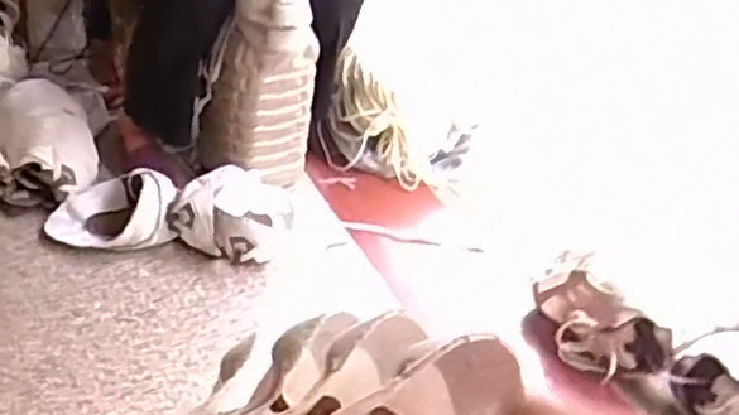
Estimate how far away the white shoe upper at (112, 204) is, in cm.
143.7
